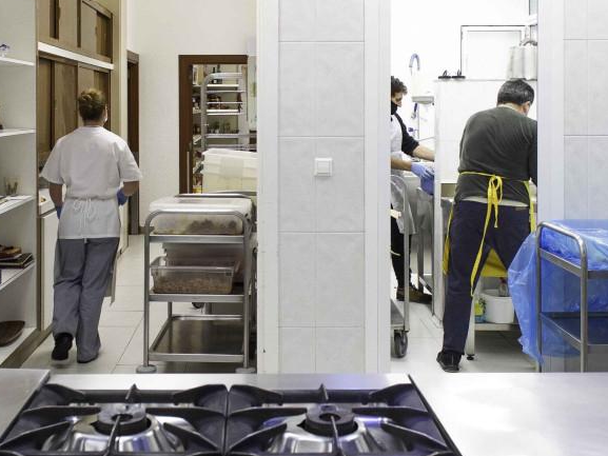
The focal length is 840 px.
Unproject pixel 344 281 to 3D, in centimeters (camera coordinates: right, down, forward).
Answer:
(18, 25, 388)

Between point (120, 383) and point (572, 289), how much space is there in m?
2.64

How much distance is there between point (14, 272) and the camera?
4812mm

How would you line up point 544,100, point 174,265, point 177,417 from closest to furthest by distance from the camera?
1. point 177,417
2. point 544,100
3. point 174,265

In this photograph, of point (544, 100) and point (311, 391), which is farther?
point (544, 100)

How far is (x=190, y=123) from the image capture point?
382 inches

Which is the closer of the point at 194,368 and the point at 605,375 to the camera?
the point at 605,375

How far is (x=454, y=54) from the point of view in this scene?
25.2ft

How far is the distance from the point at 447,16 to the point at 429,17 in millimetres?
163

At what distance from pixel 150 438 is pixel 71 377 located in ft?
1.31

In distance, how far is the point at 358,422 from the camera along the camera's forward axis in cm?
133

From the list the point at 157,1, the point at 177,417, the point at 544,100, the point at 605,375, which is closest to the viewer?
the point at 177,417

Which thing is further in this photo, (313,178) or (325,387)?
(313,178)

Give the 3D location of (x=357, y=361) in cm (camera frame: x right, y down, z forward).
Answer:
(25, 62, 390)

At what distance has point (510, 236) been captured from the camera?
471 centimetres

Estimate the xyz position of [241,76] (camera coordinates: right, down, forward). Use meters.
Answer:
(-0.70, -1.71, 9.37)

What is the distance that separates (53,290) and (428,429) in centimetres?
439

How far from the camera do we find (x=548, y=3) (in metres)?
3.80

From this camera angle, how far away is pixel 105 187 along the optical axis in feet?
16.0

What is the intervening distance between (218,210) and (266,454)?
322cm

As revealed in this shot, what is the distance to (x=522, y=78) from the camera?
5.28 m

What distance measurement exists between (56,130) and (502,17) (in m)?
4.14

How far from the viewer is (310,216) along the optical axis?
3.84 m
